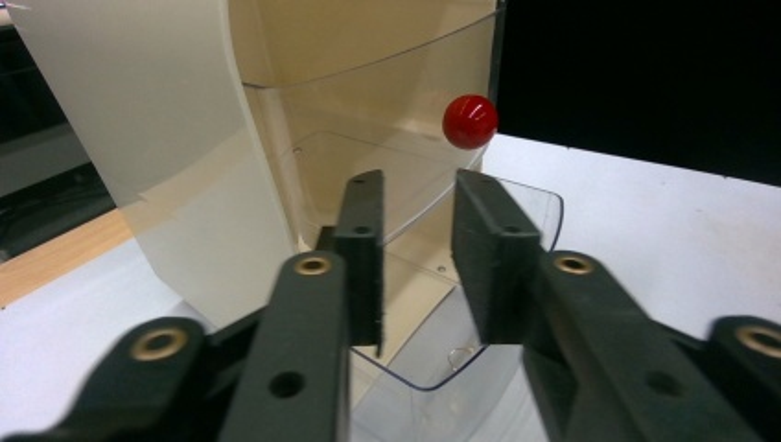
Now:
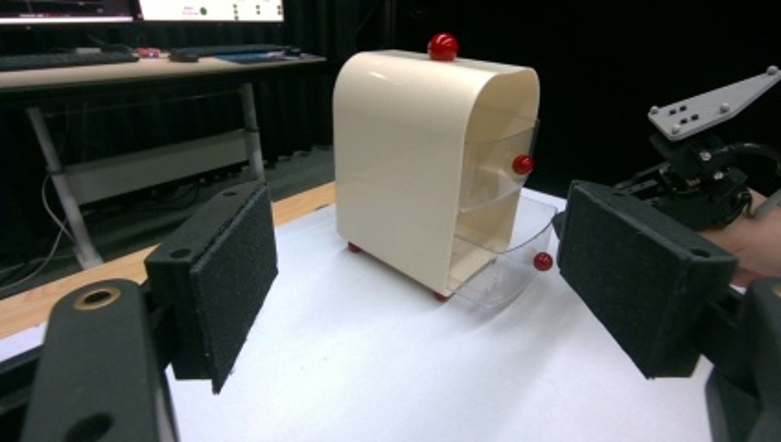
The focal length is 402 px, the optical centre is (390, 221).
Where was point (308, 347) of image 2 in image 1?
out of view
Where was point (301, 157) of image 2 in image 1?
hidden
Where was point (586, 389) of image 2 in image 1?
out of view
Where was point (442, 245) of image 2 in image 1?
hidden
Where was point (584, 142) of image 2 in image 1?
[572, 53]
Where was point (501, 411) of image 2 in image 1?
out of view
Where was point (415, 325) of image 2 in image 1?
out of view
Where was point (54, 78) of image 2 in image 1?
out of view
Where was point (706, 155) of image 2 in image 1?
out of view
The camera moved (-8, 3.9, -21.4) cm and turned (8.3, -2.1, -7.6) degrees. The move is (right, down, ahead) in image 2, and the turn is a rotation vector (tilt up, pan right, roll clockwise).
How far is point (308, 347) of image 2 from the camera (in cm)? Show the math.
Same point in image 1: out of view, so can't triangulate
Depth ≈ 33.4 cm
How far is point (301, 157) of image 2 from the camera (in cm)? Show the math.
Same point in image 1: hidden, so can't triangulate
Depth ≈ 257.6 cm
